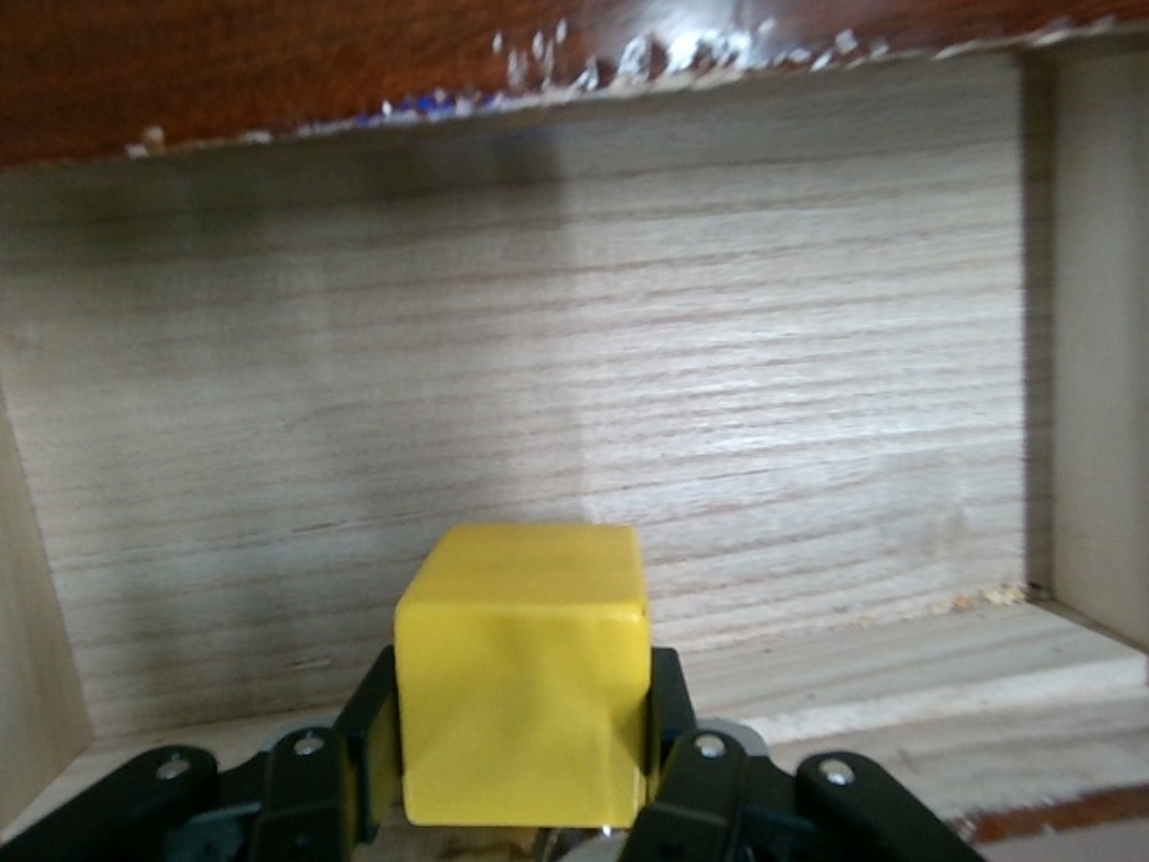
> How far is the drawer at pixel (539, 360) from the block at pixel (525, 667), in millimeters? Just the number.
89
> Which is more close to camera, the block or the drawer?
block
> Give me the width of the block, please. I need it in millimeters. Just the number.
50
